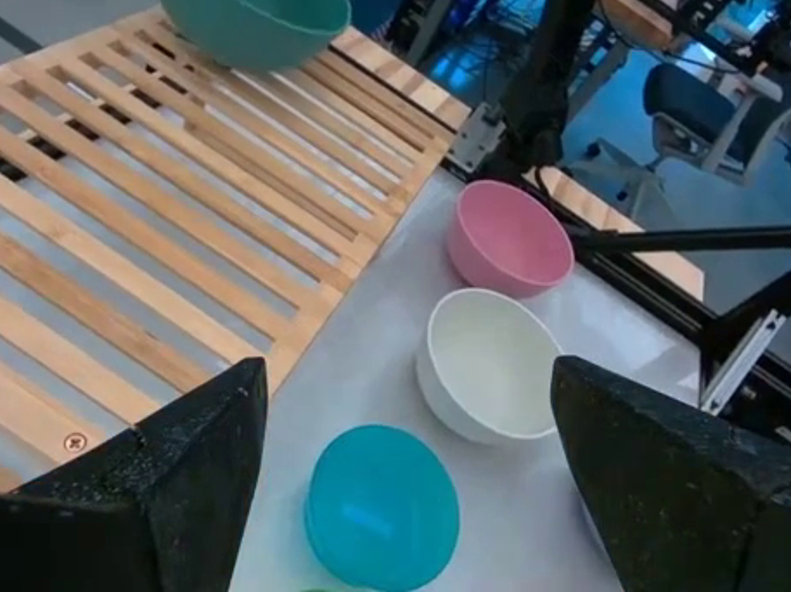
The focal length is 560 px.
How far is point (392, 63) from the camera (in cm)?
89.8
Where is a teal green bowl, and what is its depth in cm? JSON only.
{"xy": [260, 19], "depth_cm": 36.1}
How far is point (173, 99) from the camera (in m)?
0.378
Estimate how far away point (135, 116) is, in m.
0.356
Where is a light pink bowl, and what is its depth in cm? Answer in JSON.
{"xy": [511, 248], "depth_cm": 67.9}
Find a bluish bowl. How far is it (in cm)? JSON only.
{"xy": [383, 499], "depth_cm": 45.0}
